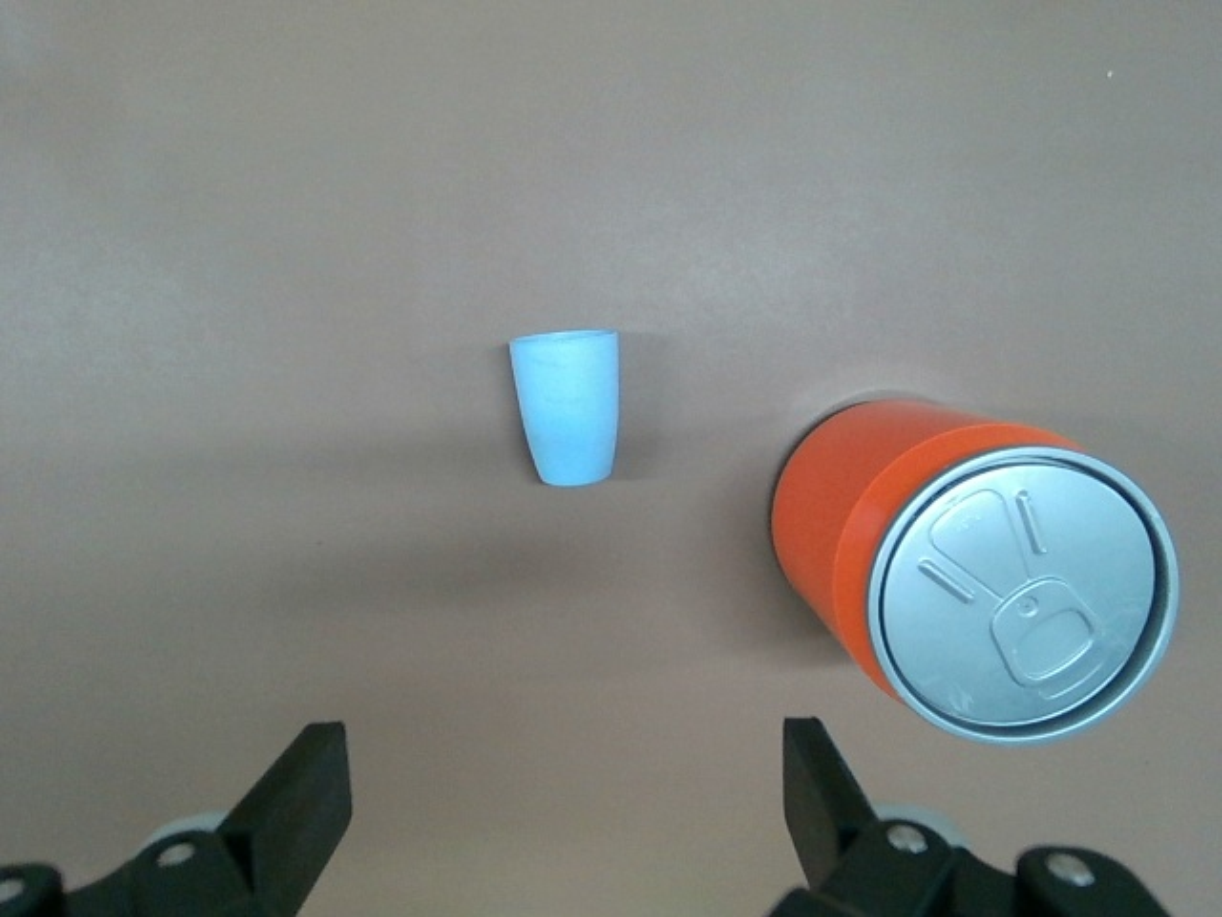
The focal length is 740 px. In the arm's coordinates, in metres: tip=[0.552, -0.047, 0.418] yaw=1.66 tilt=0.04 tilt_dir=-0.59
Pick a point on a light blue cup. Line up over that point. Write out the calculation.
Light blue cup: pixel (566, 371)
Where the gripper would land: (607, 468)
Offset right in the image ≈ -0.027 m
Offset up in the image ≈ 0.072 m
Image right, in the arm's axes = (cos(yaw), sin(yaw)) = (cos(1.66), sin(1.66)) = (-0.089, 0.996)
Image up, in the arm's axes = (-sin(yaw), cos(yaw)) = (-0.996, -0.089)
Move = offset right * image right + offset up * image up = -0.027 * (-0.089, 0.996) + 0.072 * (-0.996, -0.089) = (-0.069, -0.033) m
New position = tip + move = (0.552, -0.047) + (-0.069, -0.033) = (0.483, -0.080) m
Length of the move = sqrt((-0.069)^2 + (-0.033)^2) = 0.076 m
Already lined up (within 0.02 m)? 0.076 >= 0.02, so no
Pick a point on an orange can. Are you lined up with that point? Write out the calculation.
Orange can: pixel (986, 564)
Where the gripper would land: (607, 468)
Offset right in the image ≈ 0.201 m
Offset up in the image ≈ -0.028 m
Image right, in the arm's axes = (cos(yaw), sin(yaw)) = (cos(1.66), sin(1.66)) = (-0.089, 0.996)
Image up, in the arm's axes = (-sin(yaw), cos(yaw)) = (-0.996, -0.089)
Move = offset right * image right + offset up * image up = 0.201 * (-0.089, 0.996) + (-0.028) * (-0.996, -0.089) = (0.010, 0.203) m
New position = tip + move = (0.552, -0.047) + (0.010, 0.203) = (0.562, 0.156) m
Length of the move = sqrt(0.010^2 + 0.203^2) = 0.203 m
Lined up (within 0.02 m)? 0.203 >= 0.02, so no
